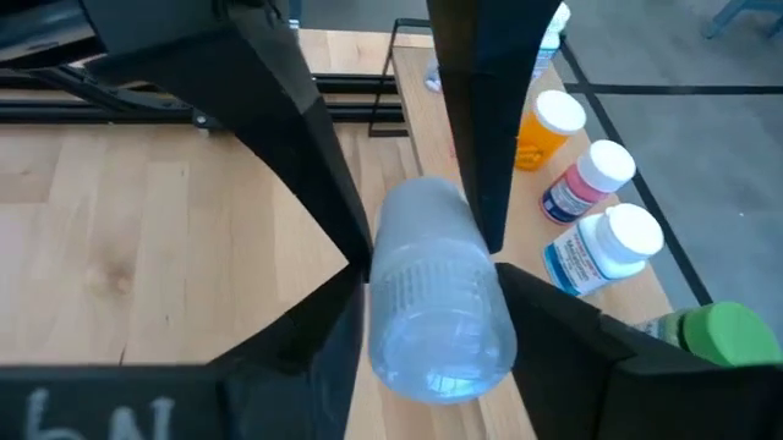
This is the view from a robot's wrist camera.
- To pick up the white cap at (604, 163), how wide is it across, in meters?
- 0.038 m
